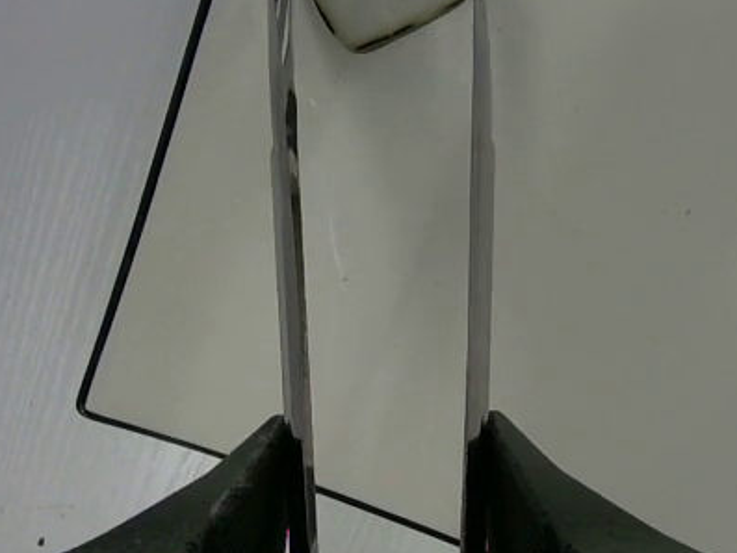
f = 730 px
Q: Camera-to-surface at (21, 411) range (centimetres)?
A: I'd say 25.0 centimetres.
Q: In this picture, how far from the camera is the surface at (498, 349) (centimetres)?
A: The camera is 22.7 centimetres from the surface at (498, 349).
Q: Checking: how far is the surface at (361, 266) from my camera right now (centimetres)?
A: About 22.7 centimetres from the camera.
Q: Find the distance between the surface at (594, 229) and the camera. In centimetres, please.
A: Depth: 22.0 centimetres.
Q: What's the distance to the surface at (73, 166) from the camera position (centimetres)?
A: Close to 23.6 centimetres.
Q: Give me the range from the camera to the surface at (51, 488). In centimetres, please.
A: 25.4 centimetres or so.
